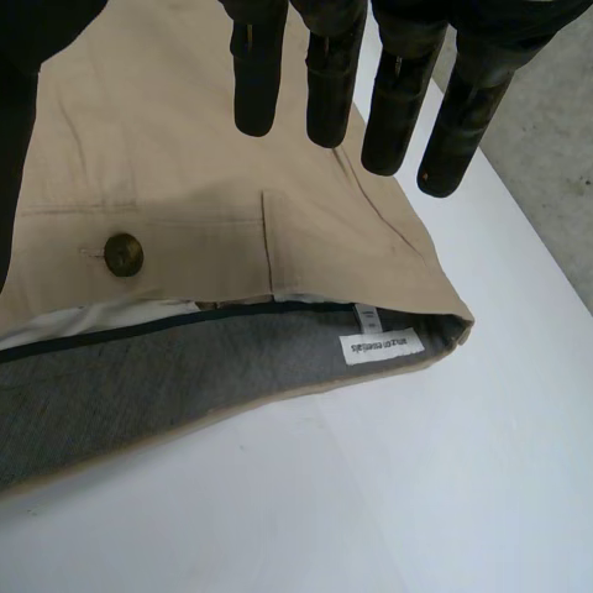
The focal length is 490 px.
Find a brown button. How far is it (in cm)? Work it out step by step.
Location: (122, 253)
Opposite edges: (123, 232), (123, 277)
Size in pixels = 277 - 232 = 45 px
Physical size ~ 2.1 cm
Distance from the camera = focal length * physical size / size in pixels = 490 * 2.1 / 45 = 22.9 cm
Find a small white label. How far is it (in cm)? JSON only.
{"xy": [381, 346], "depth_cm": 29.4}
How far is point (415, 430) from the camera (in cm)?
28.3
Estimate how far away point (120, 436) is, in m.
0.182
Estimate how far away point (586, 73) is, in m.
0.580
